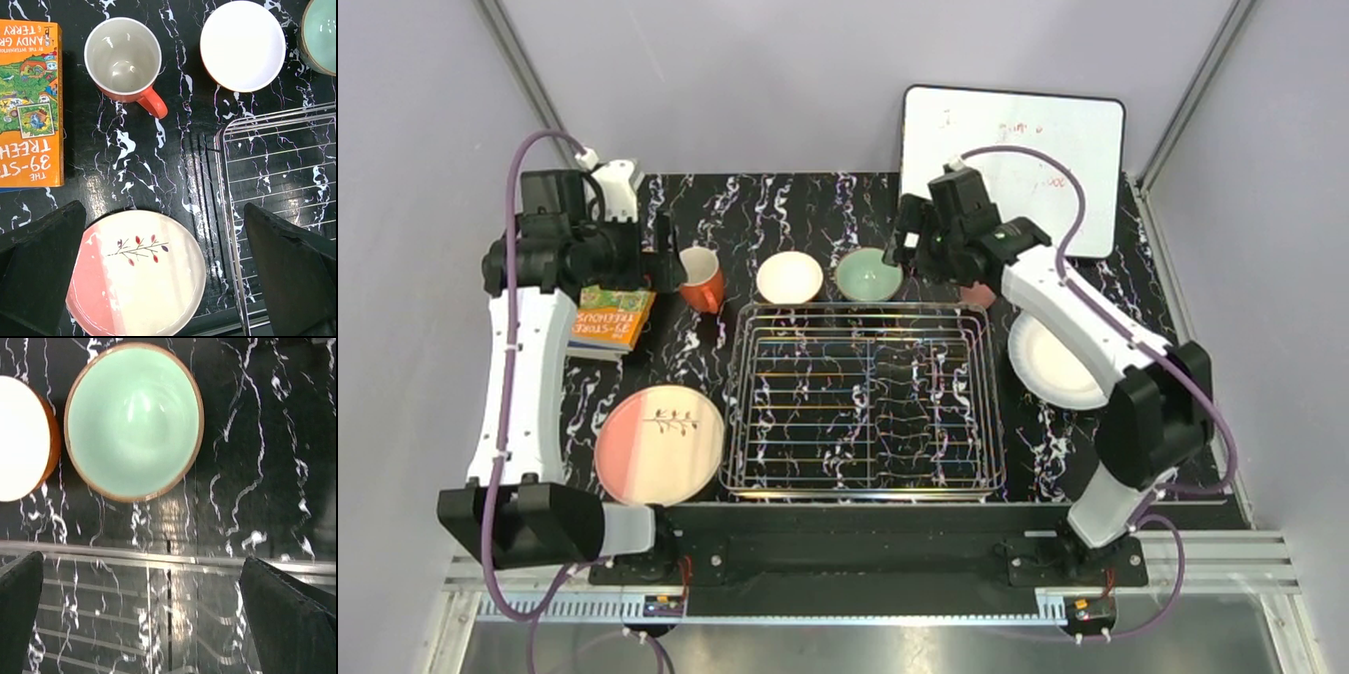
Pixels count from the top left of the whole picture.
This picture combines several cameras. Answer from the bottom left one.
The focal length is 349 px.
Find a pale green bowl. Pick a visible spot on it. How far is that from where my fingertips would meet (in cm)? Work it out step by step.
Where the fingertips would meet: at (138, 564), depth ~ 14.9 cm
Pale green bowl: at (133, 420), depth ~ 30.7 cm
Forward = object depth - fingertip depth = 30.7 - 14.9 = 15.8 cm
Right of the fingertips ~ -0.6 cm
Down from the fingertips ~ -10.6 cm
Total distance = sqrt(forward**2 + right**2 + down**2) = sqrt(15.8**2 + (-0.6)**2 + (-10.6)**2) = 19.0 cm
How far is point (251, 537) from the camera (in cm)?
30.9
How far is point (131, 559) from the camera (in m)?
0.359
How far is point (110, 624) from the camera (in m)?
0.382
